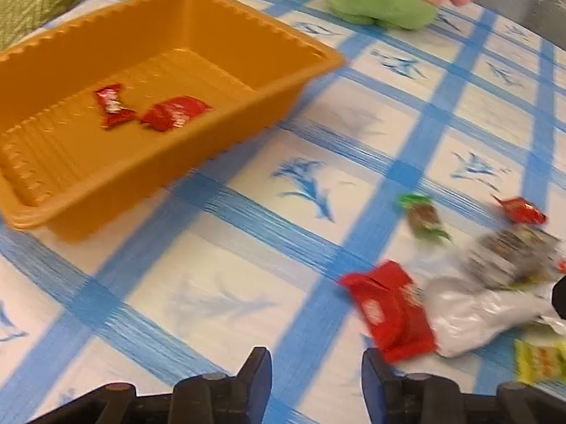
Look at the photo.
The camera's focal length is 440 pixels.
Input: How wide is the red snack packet at [387, 295], for grasping purposes in cm?
Output: 4 cm.
Input: Actual length of the red snack packet at [387, 295], please. Give it in cm.
Output: 6 cm.
Input: Roughly how far is the orange tray at [27, 112] from the red snack packet at [387, 295] in the actual scene in cm?
Output: 34 cm.
